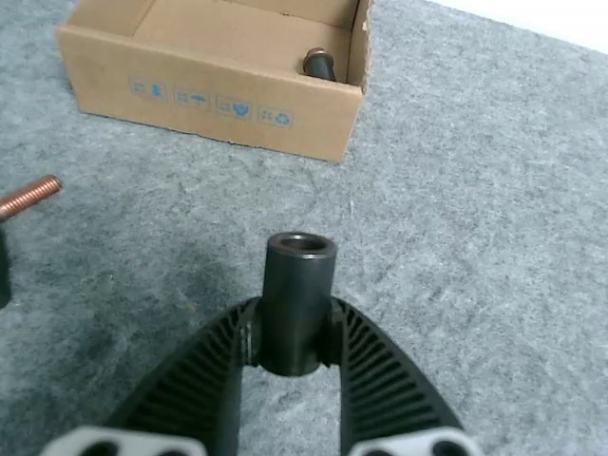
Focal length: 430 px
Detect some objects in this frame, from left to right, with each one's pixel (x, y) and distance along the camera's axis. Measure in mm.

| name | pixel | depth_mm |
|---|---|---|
| copper threaded rod | [46, 186] | 204 |
| cardboard box | [227, 70] | 207 |

